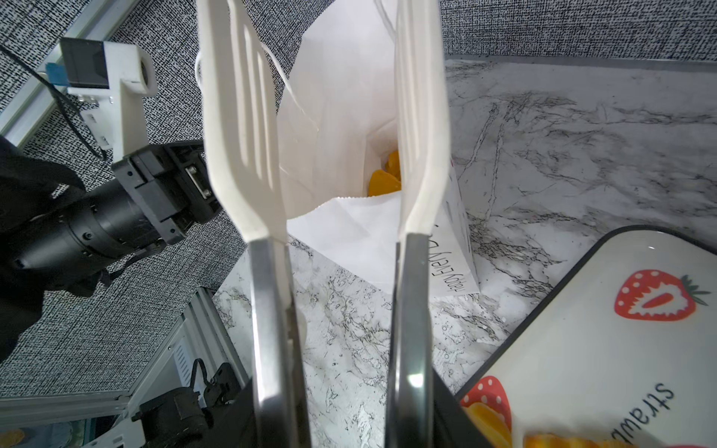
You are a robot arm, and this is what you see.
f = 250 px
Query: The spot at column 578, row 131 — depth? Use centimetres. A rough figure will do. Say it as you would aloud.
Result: thirty-five centimetres
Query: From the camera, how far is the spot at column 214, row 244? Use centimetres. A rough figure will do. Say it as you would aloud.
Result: sixty-two centimetres
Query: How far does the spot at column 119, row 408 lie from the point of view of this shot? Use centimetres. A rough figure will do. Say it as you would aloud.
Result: fifty-nine centimetres
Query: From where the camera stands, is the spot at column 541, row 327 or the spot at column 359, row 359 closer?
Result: the spot at column 541, row 327
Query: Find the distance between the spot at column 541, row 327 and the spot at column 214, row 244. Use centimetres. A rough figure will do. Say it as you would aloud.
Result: sixty-five centimetres
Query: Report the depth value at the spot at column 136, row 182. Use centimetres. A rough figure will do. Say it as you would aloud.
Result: seventeen centimetres
